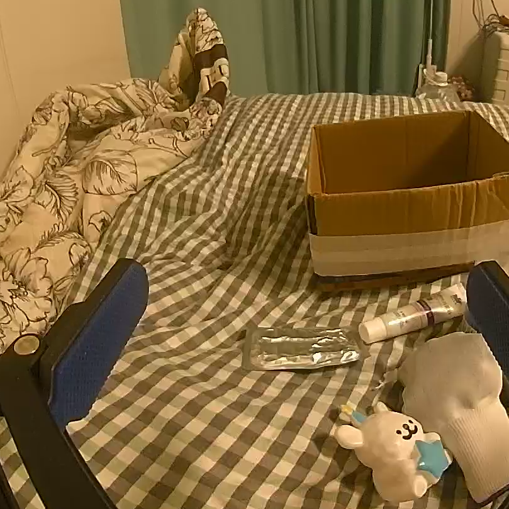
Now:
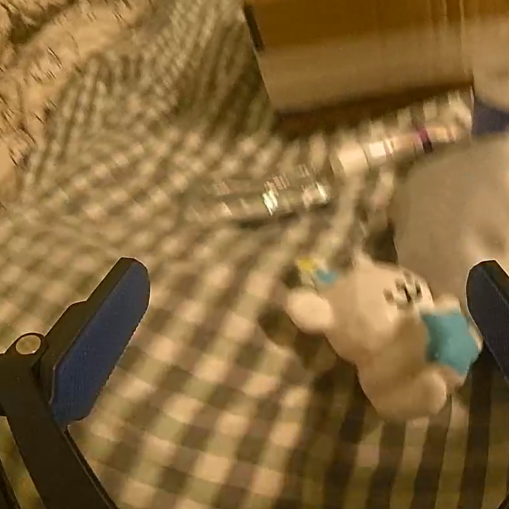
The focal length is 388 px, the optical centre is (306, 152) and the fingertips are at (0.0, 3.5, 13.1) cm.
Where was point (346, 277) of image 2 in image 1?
[371, 417]
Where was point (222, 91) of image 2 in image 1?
[269, 245]
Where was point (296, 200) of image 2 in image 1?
[335, 357]
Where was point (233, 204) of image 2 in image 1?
[289, 355]
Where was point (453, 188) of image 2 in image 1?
[445, 365]
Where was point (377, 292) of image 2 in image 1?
[391, 429]
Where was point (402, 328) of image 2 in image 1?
[404, 450]
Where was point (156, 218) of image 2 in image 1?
[222, 352]
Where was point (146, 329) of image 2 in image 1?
[239, 441]
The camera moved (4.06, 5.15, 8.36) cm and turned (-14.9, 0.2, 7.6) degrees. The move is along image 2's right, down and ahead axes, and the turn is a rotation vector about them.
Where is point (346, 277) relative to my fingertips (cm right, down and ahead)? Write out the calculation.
Match in image 1: (371, 417)
Lens distortion: too large to triangulate
Depth ≈ 13.6 cm
Right of the camera ≈ 1.5 cm
Down from the camera ≈ 4.6 cm
From the fingertips = (right, down, depth) - fingertips = (1.5, 4.6, 13.6) - (0.0, 3.5, 13.1) = (1.5, 1.1, 0.5) cm
Would closing now pinch that exact spot? maybe
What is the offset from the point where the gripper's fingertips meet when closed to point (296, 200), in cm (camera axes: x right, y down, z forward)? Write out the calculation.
Match in image 1: (335, 357)
Lens distortion: too large to triangulate
Depth ≈ 20.3 cm
Right of the camera = (x - centre x) × depth / focal length = (296 - 306) × 20.3 / 388 = -0.5 cm
Down from the camera = (y - centre y) × depth / focal length = (200 - 152) × 20.3 / 388 = 2.5 cm
From the fingertips = (right, down, depth) - fingertips = (-0.5, 2.5, 20.3) - (0.0, 3.5, 13.1) = (-0.5, -1.0, 7.2) cm
Would closing now pinch that exact spot? no
